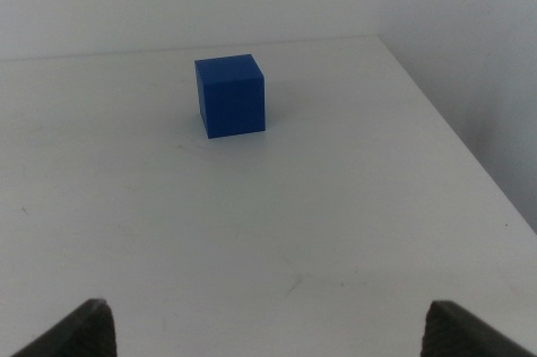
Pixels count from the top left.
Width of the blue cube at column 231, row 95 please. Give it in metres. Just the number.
0.054
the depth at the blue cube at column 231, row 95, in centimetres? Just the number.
42.5
